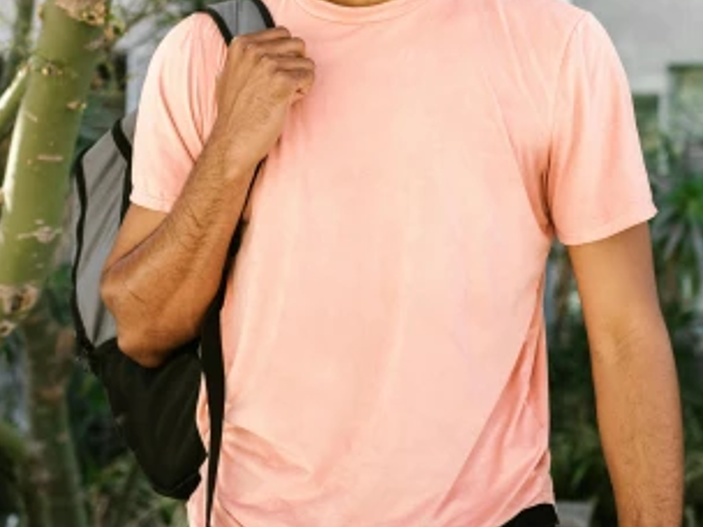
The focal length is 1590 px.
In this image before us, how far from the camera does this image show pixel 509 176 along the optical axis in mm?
1550

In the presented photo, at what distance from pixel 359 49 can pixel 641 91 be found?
24.9 ft

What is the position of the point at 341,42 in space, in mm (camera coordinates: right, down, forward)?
(-11, -225, 1614)

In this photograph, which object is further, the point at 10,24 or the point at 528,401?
the point at 10,24

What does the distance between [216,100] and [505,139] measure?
0.29 meters

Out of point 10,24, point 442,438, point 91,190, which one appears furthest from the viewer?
point 10,24

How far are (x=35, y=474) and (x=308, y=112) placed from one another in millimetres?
3559

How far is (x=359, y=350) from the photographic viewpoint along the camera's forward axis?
1519 millimetres

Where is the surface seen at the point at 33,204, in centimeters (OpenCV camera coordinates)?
(-53, -10, 262)

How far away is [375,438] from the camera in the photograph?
4.93 feet

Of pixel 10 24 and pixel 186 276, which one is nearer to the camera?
pixel 186 276

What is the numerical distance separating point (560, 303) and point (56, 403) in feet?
10.4

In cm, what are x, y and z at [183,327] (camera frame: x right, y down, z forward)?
(-17, 6, 162)

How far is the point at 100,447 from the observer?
7.23 meters

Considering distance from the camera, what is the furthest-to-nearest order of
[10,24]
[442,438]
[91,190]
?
[10,24], [91,190], [442,438]

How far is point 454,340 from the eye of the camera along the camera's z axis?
151cm

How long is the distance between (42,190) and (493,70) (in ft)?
4.04

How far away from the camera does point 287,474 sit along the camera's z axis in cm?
153

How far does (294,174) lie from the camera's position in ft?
5.13

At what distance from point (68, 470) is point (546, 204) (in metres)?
3.71

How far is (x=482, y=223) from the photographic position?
5.03 ft

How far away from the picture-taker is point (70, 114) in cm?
254

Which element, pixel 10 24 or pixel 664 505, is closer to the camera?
pixel 664 505
